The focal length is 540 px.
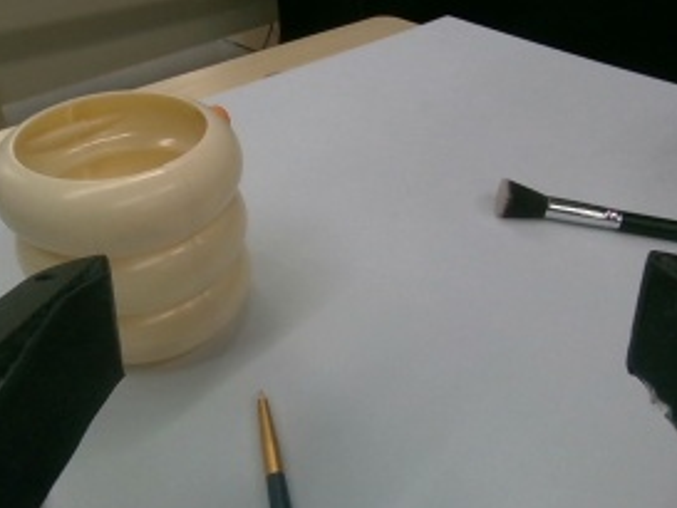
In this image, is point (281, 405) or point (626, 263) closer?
point (281, 405)

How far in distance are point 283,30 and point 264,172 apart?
1.234 metres

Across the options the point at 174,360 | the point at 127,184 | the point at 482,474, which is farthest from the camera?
the point at 174,360

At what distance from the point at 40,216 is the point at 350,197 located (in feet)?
0.676

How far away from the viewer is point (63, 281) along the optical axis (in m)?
0.078

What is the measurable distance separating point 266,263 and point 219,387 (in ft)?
0.277

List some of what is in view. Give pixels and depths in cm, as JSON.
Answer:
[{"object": "pencil", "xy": [271, 467], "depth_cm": 21.0}, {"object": "cup", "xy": [120, 221], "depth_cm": 19.4}]

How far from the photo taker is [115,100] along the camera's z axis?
24.6 cm

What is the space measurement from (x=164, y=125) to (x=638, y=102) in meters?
0.434

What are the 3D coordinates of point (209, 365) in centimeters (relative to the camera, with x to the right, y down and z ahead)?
(-6.0, 5.2, 24.9)

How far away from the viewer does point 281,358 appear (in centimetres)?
25.6

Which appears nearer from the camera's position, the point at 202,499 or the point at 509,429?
the point at 202,499

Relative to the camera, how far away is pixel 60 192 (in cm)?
18.9

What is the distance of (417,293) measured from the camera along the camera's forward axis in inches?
11.53

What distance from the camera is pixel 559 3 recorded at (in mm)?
1046

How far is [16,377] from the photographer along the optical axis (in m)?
0.064

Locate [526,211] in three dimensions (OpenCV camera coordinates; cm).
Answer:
(11.9, -2.7, 34.2)

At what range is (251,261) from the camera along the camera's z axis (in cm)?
30.6
